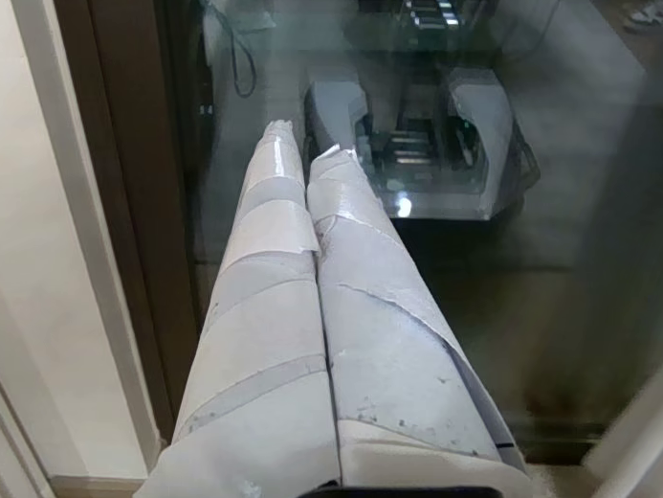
Q: Give the 3D distance separating pixel (202, 226) and pixel (86, 467). Answer in m. Round it.
A: 0.61
Q: From where this photo was taken, how far away is pixel (86, 467), in m? Round it.
A: 1.15
Q: Does pixel (202, 226) fall at a range of less than 1.3 meters from the camera?
A: Yep
Q: Taking depth into account, what's the distance between pixel (162, 341) and pixel (573, 354), in m? Round it.
A: 0.70
Q: What's the range from the camera to pixel (573, 354), in m? Round it.
A: 1.13
Q: Please compute the straight-line distance between pixel (483, 326) and pixel (72, 234). Answer in m. Round it.
A: 0.67
Q: Could you estimate how far pixel (483, 326) is from the camera, in m? Round it.
A: 1.06
Q: Checking: how far is pixel (25, 132) from my camera right now, in m? Round it.
A: 0.60
